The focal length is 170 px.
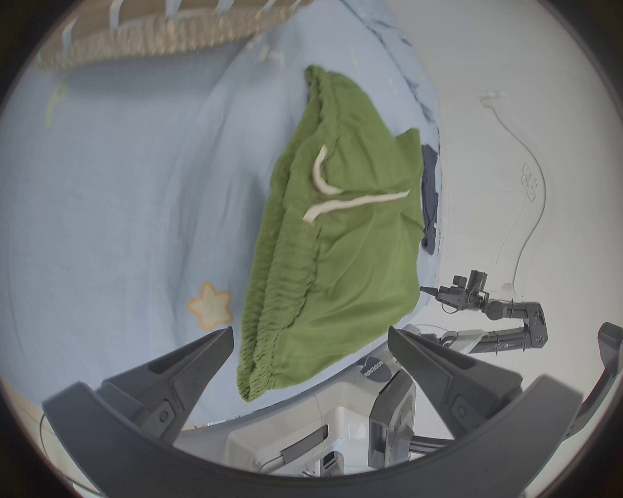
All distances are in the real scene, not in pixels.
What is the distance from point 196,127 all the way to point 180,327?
0.474ft

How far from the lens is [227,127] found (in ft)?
0.34

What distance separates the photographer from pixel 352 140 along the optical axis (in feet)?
0.51

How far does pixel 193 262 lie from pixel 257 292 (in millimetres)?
50

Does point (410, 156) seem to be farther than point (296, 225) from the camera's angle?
Yes

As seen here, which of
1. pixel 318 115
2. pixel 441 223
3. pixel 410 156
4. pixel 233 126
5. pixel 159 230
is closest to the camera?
pixel 159 230

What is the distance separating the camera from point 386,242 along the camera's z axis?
0.23 meters

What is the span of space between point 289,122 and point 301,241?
0.397ft

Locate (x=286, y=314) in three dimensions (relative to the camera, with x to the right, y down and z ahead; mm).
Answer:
(-18, 47, 118)

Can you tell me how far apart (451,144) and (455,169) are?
0.19 metres

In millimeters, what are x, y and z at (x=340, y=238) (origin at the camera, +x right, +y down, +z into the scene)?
(26, -10, 145)

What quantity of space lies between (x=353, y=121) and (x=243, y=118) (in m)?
0.11

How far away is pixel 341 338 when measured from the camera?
20.5 cm

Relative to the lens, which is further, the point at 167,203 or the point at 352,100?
the point at 352,100

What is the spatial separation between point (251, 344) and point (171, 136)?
158mm

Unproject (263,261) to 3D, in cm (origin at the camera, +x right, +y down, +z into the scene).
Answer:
(-3.2, 0.8, 11.3)

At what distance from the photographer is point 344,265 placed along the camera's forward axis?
0.15 metres

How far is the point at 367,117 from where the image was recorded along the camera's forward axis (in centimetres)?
16.4

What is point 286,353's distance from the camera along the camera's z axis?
145 mm

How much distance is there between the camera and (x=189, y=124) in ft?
0.28

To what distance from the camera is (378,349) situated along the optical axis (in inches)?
14.16

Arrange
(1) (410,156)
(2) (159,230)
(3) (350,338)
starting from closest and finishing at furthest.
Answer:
(2) (159,230), (3) (350,338), (1) (410,156)

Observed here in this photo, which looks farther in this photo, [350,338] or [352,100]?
[350,338]
